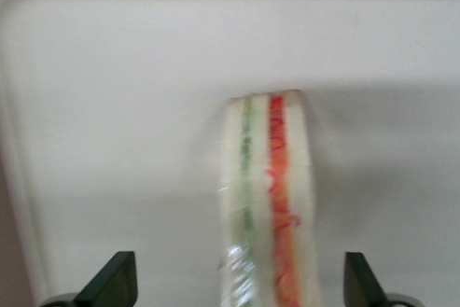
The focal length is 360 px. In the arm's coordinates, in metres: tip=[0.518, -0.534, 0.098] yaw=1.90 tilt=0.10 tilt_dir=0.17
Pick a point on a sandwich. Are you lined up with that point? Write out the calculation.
Sandwich: pixel (271, 220)
Where the gripper would land: (246, 237)
Gap right in the picture ~ 0.012 m
Gap up in the picture ~ 0.008 m
Picture right, in the arm's axes = (cos(yaw), sin(yaw)) = (cos(1.90), sin(1.90)) = (-0.323, 0.946)
Picture up, in the arm's axes = (-sin(yaw), cos(yaw)) = (-0.946, -0.323)
Move = gap right * picture right + gap up * picture up = 0.012 * (-0.323, 0.946) + 0.008 * (-0.946, -0.323) = (-0.011, 0.009) m
Goal = tip + move = (0.518, -0.534) + (-0.011, 0.009) = (0.507, -0.525) m
Length of the move = sqrt((-0.011)**2 + 0.009**2) = 0.014 m
Lined up (within 0.02 m)? 0.014 < 0.02, so yes
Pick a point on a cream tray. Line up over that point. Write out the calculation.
Cream tray: pixel (109, 99)
Where the gripper would land: (246, 237)
Gap right in the picture ~ -0.096 m
Gap up in the picture ~ 0.058 m
Picture right, in the arm's axes = (cos(yaw), sin(yaw)) = (cos(1.90), sin(1.90)) = (-0.323, 0.946)
Picture up, in the arm's axes = (-sin(yaw), cos(yaw)) = (-0.946, -0.323)
Move = gap right * picture right + gap up * picture up = -0.096 * (-0.323, 0.946) + 0.058 * (-0.946, -0.323) = (-0.024, -0.110) m
Goal = tip + move = (0.518, -0.534) + (-0.024, -0.110) = (0.494, -0.644) m
Length of the move = sqrt((-0.024)**2 + (-0.110)**2) = 0.113 m
Lined up to begin with (within 0.02 m)? 0.113 >= 0.02, so no
